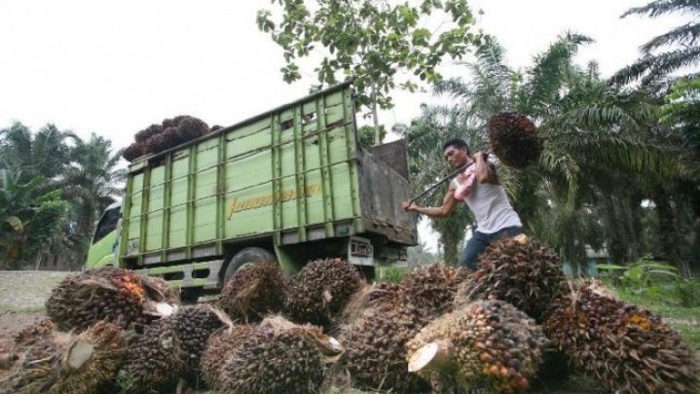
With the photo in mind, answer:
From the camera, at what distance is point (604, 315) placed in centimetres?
205

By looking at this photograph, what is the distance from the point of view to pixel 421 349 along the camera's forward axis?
207 cm

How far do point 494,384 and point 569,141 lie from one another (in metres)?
13.7

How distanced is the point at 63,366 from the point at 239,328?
1.01 meters

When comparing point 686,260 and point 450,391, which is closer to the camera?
point 450,391

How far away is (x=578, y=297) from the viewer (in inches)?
86.4

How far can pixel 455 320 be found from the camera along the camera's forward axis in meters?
2.11

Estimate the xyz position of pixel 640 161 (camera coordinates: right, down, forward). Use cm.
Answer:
(846, -102, 1266)

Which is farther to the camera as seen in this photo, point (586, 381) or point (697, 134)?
point (697, 134)

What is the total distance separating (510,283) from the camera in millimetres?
2322

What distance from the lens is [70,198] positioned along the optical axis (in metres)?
33.9

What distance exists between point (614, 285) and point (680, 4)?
16.3 meters

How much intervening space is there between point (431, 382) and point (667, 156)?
1386 cm

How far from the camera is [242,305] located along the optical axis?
11.4 feet

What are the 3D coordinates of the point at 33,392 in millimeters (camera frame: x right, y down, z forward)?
(-1692, 1047, 2320)

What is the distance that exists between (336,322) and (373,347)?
864mm

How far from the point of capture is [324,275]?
3418 mm

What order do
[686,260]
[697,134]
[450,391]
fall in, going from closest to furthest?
[450,391] < [697,134] < [686,260]

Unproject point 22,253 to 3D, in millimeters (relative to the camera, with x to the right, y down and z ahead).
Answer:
(-20570, 3551, 27281)

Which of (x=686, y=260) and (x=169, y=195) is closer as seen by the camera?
(x=169, y=195)

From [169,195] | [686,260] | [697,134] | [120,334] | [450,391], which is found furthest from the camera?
[686,260]

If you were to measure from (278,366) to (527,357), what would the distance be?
125cm

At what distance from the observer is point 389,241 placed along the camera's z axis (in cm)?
709
